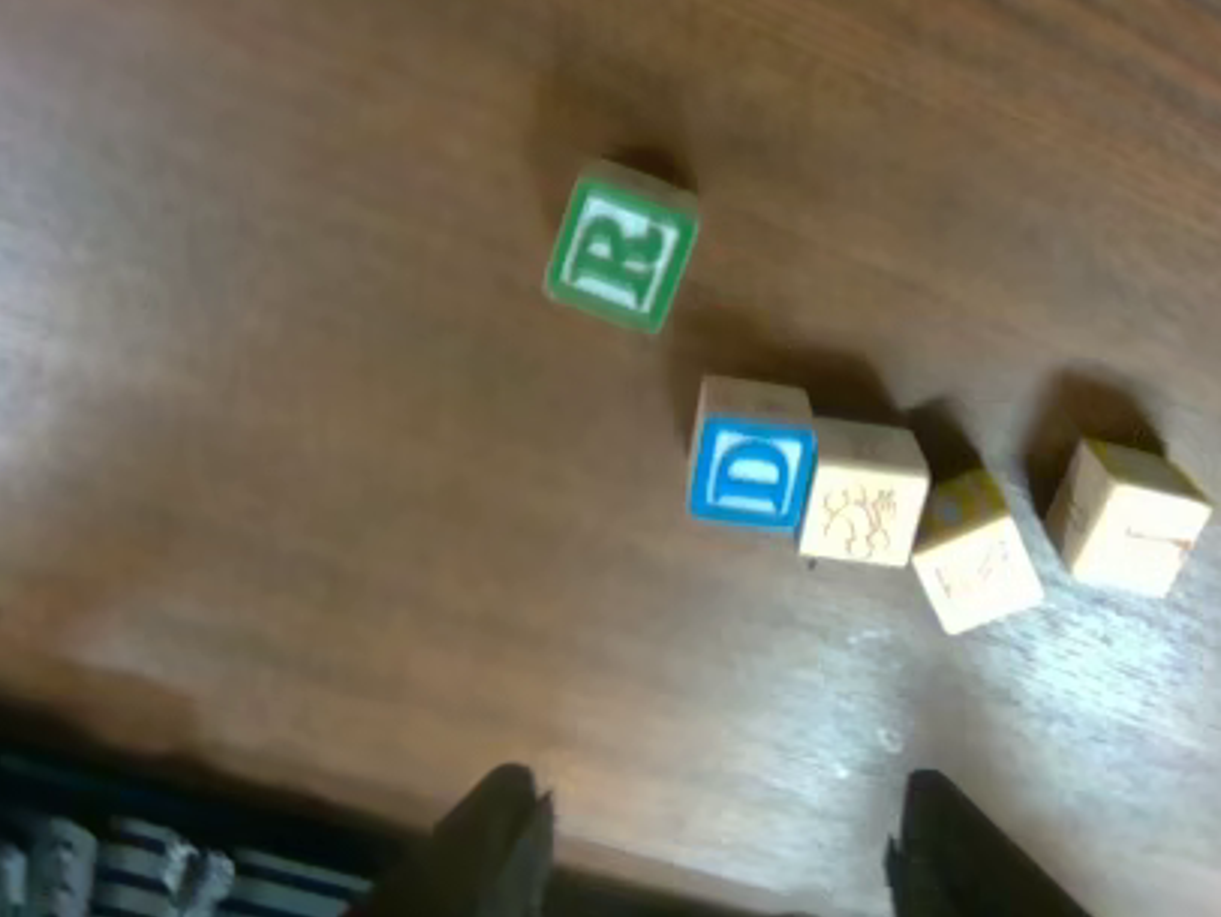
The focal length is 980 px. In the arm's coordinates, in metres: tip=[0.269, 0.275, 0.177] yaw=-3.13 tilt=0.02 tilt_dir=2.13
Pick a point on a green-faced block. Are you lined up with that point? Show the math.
Green-faced block: at (624, 242)
Spot straight below the gripper: (710, 291)
Error right in the image ≈ -0.020 m
Error up in the image ≈ 0.021 m
Image right, in the arm's axes = (cos(yaw), sin(yaw)) = (cos(-3.13), sin(-3.13)) = (-1.000, -0.012)
Image up, in the arm's axes = (-sin(yaw), cos(yaw)) = (0.012, -1.000)
Move = error right × image right + error up × image up = -0.020 × (-1.000, -0.012) + 0.021 × (0.012, -1.000) = (0.020, -0.021) m
Target = tip + move = (0.269, 0.275) + (0.020, -0.021) = (0.289, 0.254) m
Length of the move = √(0.020² + (-0.021)²) = 0.029 m
Lined up (within 0.02 m)? 0.029 ≥ 0.02, so no
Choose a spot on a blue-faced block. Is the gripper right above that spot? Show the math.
Blue-faced block: at (753, 464)
Spot straight below the gripper: (710, 291)
Error right in the image ≈ 0.012 m
Error up in the image ≈ -0.037 m
Image right, in the arm's axes = (cos(yaw), sin(yaw)) = (cos(-3.13), sin(-3.13)) = (-1.000, -0.012)
Image up, in the arm's axes = (-sin(yaw), cos(yaw)) = (0.012, -1.000)
Move = error right × image right + error up × image up = 0.012 × (-1.000, -0.012) + (-0.037) × (0.012, -1.000) = (-0.012, 0.037) m
Target = tip + move = (0.269, 0.275) + (-0.012, 0.037) = (0.257, 0.312) m
Length of the move = √((-0.012)² + 0.037²) = 0.039 m
Lined up (within 0.02 m)? 0.039 ≥ 0.02, so no
